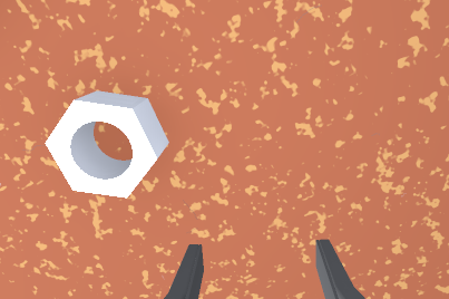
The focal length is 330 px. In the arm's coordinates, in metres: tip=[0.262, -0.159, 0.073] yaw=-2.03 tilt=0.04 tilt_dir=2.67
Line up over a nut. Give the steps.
Nut: at (89, 156)
Going straight down, the gripper lands at: (257, 206)
Gap right in the picture ≈ -0.072 m
Gap up in the picture ≈ 0.033 m
Picture right, in the arm's axes = (cos(yaw), sin(yaw)) = (cos(-2.03), sin(-2.03)) = (-0.443, -0.896)
Picture up, in the arm's axes = (-sin(yaw), cos(yaw)) = (0.896, -0.443)
Move = gap right * picture right + gap up * picture up = -0.072 * (-0.443, -0.896) + 0.033 * (0.896, -0.443) = (0.061, 0.050) m
New position = tip + move = (0.262, -0.159) + (0.061, 0.050) = (0.323, -0.109) m
Distance to move = sqrt(0.061^2 + 0.050^2) = 0.079 m
Lined up to begin with (within 0.02 m)? 0.079 >= 0.02, so no
